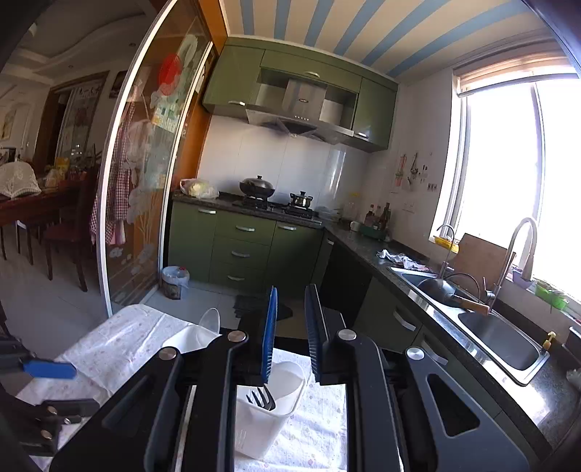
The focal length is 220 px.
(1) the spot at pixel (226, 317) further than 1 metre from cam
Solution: Yes
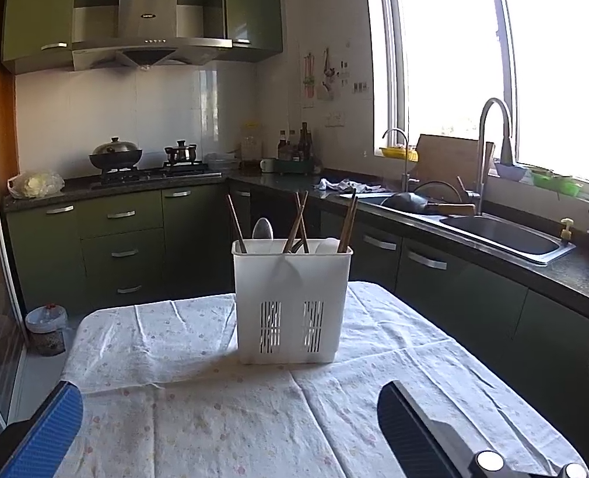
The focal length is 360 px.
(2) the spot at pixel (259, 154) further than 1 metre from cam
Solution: Yes
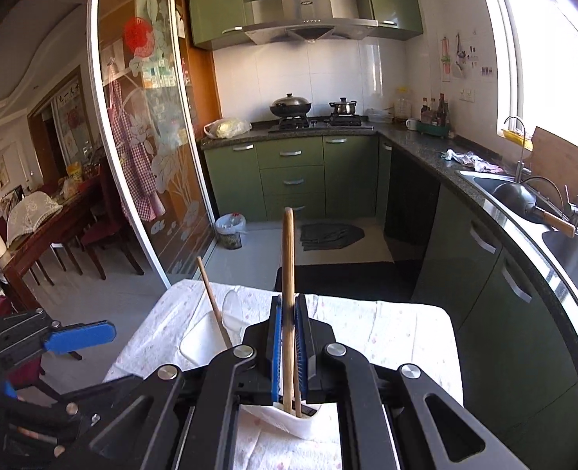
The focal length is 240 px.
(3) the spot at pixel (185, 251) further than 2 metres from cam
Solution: No
